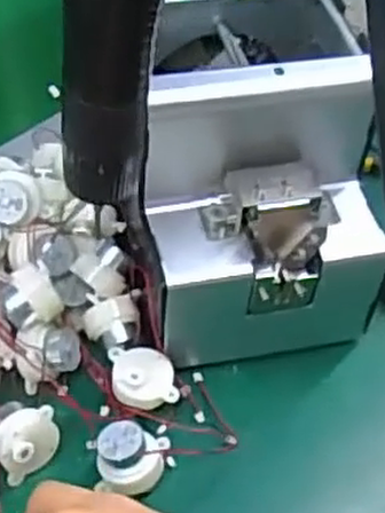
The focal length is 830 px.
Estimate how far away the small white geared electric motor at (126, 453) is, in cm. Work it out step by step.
Edges: (131, 420), (131, 496)
True span ≈ 3.9 cm
Span in pixels = 496 − 420 = 76 px
Depth = focal length × true span ÷ span in pixels = 830 × 3.9 ÷ 76 = 42.6 cm
